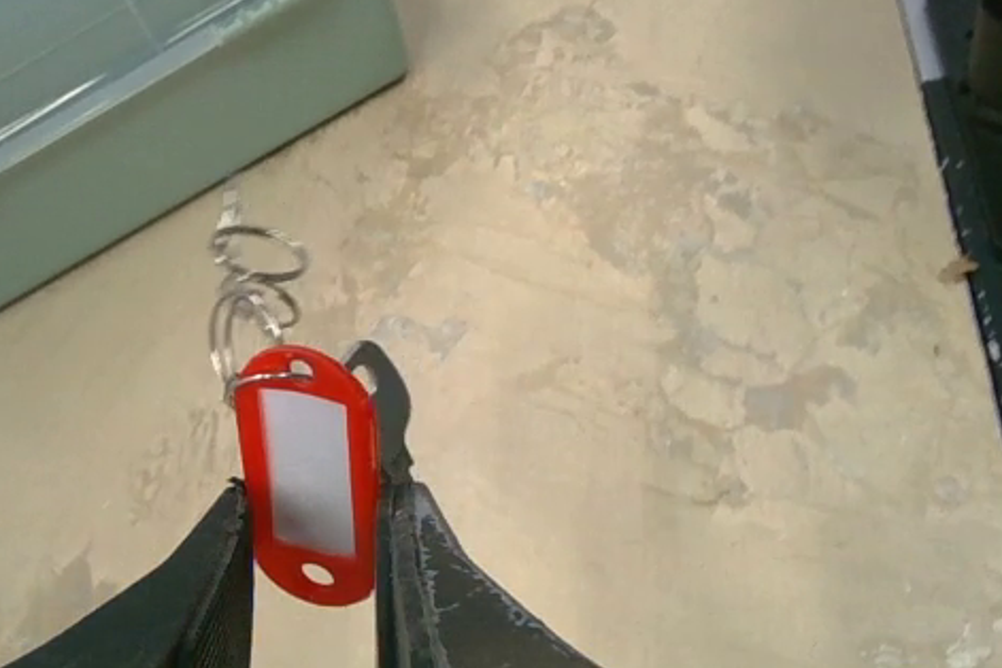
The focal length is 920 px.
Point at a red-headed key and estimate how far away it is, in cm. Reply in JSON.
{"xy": [309, 430], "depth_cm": 13.3}
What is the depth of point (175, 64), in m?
0.551
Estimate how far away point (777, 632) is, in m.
0.352
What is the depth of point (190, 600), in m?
0.094
